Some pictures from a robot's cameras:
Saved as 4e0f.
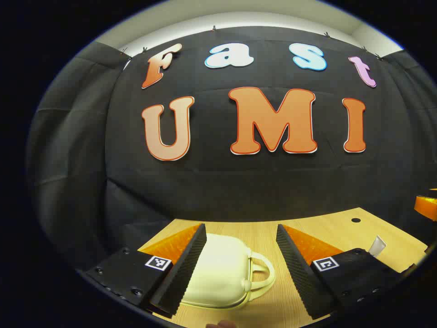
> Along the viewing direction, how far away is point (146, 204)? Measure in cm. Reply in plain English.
Depth: 73.7 cm.
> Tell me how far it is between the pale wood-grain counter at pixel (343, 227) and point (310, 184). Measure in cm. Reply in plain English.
My estimate is 27.0 cm.
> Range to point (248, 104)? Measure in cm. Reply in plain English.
Roughly 54.0 cm from the viewpoint.
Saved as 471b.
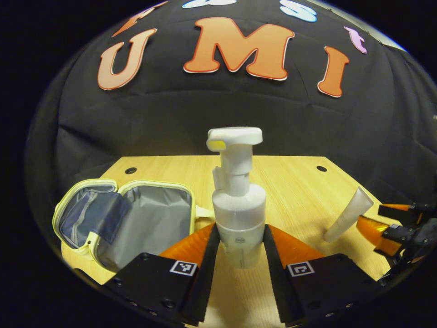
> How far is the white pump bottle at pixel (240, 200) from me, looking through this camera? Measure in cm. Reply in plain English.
Its depth is about 10.0 cm.
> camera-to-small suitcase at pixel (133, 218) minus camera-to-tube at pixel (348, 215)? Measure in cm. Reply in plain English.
It's 14.6 cm deeper.
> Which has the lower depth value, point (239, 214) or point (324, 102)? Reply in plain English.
Closer: point (239, 214)
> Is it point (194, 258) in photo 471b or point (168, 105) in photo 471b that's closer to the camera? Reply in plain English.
Point (194, 258) in photo 471b, by the look of it.
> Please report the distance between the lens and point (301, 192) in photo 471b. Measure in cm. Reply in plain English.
The camera is 42.2 cm from point (301, 192) in photo 471b.
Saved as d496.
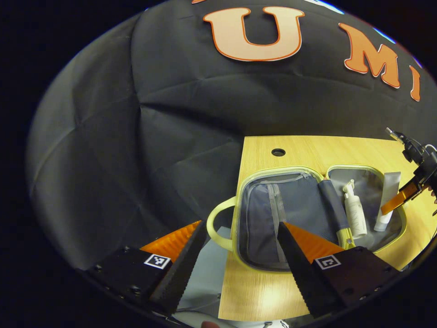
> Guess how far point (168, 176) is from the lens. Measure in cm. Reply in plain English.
70.5 cm from the camera.
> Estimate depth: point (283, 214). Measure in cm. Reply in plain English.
Looks like 30.2 cm.
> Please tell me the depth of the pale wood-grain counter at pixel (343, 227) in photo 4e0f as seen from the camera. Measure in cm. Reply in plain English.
Close to 36.8 cm.
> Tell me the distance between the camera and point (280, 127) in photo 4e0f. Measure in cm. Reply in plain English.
Roughly 52.3 cm from the viewpoint.
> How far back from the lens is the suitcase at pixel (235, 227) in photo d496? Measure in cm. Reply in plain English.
That's 27.4 cm.
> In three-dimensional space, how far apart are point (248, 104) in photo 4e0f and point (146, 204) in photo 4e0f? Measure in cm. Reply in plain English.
Close to 77.5 cm.
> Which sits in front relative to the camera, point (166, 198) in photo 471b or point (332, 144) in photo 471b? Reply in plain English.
That would be point (166, 198) in photo 471b.
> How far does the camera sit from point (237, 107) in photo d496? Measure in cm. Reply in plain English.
It's 54.5 cm away.
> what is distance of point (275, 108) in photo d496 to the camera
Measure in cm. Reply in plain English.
It's about 52.5 cm away.
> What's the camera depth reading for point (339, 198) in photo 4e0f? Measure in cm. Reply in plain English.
Depth: 48.2 cm.
